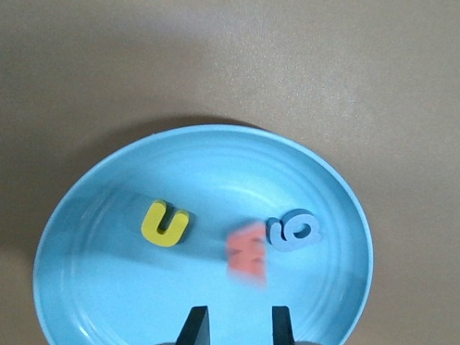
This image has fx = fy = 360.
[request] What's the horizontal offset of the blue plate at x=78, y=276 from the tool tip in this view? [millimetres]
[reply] left 96 mm
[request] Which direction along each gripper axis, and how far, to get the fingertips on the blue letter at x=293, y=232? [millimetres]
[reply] right 30 mm, then up 28 mm, then forward 67 mm
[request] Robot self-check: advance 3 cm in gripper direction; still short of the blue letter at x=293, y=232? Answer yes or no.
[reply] yes
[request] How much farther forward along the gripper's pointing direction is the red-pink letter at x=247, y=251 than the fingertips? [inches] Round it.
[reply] 3 in
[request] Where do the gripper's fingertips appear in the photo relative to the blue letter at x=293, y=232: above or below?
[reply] below
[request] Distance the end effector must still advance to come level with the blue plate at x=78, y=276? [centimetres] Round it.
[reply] 4 cm
